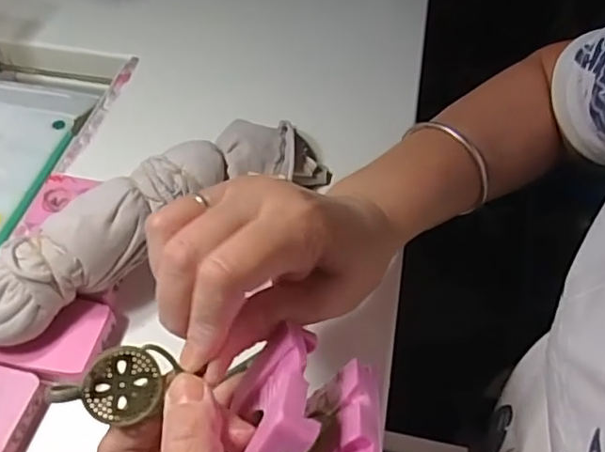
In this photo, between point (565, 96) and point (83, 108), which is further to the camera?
point (83, 108)

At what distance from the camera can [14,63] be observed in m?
0.527

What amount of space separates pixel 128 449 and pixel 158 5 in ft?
1.805

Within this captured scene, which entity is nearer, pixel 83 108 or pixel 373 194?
pixel 373 194

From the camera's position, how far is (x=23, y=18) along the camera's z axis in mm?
548

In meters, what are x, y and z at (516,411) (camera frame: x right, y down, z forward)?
(0.131, 0.113, 0.355)

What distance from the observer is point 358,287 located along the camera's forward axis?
0.252 meters

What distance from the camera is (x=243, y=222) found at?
0.226m

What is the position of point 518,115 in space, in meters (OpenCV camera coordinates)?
(0.140, -0.072, 0.364)

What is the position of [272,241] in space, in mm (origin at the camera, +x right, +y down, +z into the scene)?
(-11, 6, 216)

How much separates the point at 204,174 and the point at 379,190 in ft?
0.389

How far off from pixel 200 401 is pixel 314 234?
3.05 inches

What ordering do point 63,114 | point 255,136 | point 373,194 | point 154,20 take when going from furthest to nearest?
point 154,20
point 63,114
point 255,136
point 373,194

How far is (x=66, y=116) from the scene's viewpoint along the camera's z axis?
0.450m

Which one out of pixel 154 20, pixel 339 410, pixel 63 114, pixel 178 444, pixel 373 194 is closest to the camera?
pixel 178 444

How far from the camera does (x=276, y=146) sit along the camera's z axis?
40.0cm

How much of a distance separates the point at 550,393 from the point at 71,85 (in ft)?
1.499

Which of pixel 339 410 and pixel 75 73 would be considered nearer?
pixel 339 410

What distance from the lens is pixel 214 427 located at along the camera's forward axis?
21.4 centimetres

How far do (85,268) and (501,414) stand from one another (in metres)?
0.262

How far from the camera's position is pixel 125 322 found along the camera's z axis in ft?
1.165

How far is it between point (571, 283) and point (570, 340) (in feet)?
0.118

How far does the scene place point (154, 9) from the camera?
0.646 m
